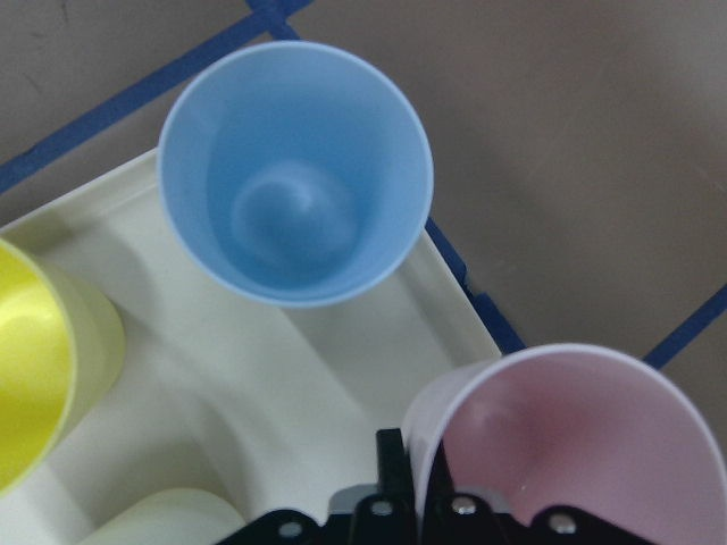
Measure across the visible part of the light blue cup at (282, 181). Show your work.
Real size: about 7.6 cm
Opposite edges: (183, 244), (408, 103)
Size in the image = sqrt((408 - 183)^2 + (244 - 103)^2) = 266 px
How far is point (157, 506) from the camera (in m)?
0.202
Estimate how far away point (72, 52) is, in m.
0.222
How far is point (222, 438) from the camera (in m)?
0.219
